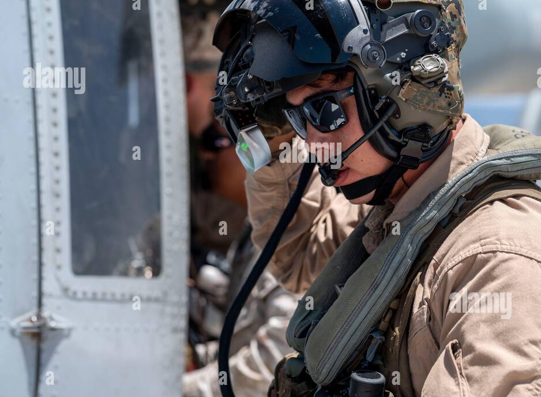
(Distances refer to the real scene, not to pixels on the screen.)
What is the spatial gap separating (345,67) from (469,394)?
0.74 metres

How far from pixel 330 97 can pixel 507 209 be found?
45 centimetres

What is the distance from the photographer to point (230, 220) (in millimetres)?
4188

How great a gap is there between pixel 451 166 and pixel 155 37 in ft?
5.70

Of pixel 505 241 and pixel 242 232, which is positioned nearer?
pixel 505 241

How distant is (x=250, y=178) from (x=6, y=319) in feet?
3.17

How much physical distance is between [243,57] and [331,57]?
0.86ft

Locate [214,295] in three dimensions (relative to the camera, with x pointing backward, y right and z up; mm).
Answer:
(-3741, -289, -503)

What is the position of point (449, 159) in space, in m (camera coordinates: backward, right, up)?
(-1.63, 0.41, 0.09)

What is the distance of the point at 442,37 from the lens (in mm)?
1572

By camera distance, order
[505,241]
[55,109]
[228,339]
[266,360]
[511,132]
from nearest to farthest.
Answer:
[505,241] → [511,132] → [228,339] → [55,109] → [266,360]

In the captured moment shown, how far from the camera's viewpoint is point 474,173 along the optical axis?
4.93 ft

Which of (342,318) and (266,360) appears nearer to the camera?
(342,318)

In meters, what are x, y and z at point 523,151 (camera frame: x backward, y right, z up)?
(-1.55, 0.56, 0.10)

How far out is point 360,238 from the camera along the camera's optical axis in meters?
1.81

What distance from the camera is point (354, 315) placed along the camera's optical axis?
149 centimetres

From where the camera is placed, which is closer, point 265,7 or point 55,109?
point 265,7

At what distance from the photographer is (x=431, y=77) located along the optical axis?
155 cm

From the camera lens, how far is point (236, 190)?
13.6 ft

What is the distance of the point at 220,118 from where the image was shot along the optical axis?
1.84 metres

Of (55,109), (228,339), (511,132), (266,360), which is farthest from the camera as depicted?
(266,360)

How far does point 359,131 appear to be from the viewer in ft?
5.21

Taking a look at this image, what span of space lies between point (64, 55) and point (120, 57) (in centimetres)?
27
